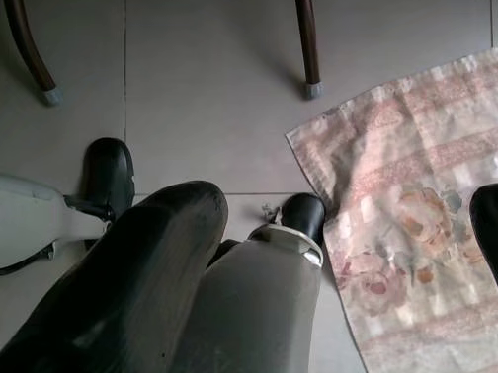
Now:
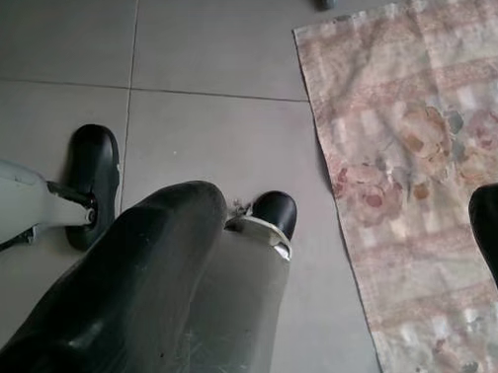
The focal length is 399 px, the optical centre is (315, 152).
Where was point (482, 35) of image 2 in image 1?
[473, 109]
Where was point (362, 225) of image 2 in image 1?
[367, 314]
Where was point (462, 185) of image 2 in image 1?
[467, 264]
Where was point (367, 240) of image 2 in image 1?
[374, 328]
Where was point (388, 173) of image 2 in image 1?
[390, 259]
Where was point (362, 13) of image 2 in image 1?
[349, 102]
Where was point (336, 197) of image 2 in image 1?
[339, 289]
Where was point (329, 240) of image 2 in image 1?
[336, 331]
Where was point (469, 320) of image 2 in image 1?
out of view
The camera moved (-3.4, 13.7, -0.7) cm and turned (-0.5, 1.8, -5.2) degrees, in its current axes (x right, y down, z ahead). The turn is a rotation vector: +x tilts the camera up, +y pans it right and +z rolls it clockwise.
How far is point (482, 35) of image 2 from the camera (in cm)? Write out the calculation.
Match in image 1: (473, 109)
Lens distortion: small
Without the rotation = (473, 109) rotated by (0.5, -1.8, 5.2) degrees = (462, 120)
Parallax in y = 120 - 35 = 85 px
Pixels from centre = 120 - 152 = -32 px
Depth = (focal length × move down - pixels from centre × move ahead) / parallax = (399 × 13.7 - (-32) × (-0.7)) / 85 = (5466.3 - 22.4) / 85 = 5443.9 / 85 = 64.0 cm
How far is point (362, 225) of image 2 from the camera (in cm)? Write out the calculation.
Match in image 1: (367, 314)
Lens distortion: small
Without the rotation = (367, 314) rotated by (0.5, -1.8, 5.2) degrees = (340, 313)
Parallax in y = 313 - 225 = 88 px
Pixels from centre = 313 - 152 = 161 px
Depth = (focal length × move down - pixels from centre × move ahead) / parallax = (399 × 13.7 - 161 × (-0.7)) / 88 = (5466.3 - (-112.7)) / 88 = 5579 / 88 = 63.4 cm
